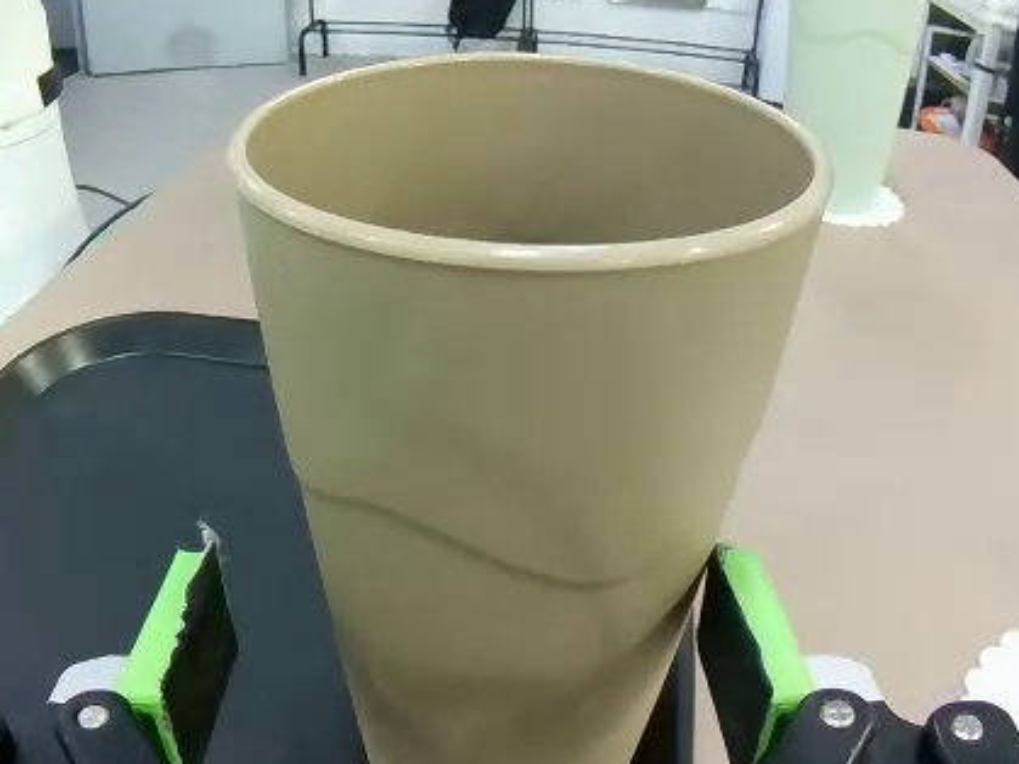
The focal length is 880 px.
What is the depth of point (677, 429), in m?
0.103
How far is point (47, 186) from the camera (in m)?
0.609
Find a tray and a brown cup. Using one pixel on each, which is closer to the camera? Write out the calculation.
Tray: pixel (13, 558), depth ≈ 25.5 cm
Brown cup: pixel (531, 266), depth ≈ 8.8 cm
Depths: 8.8 < 25.5
Closer: brown cup
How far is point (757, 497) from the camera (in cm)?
29.0
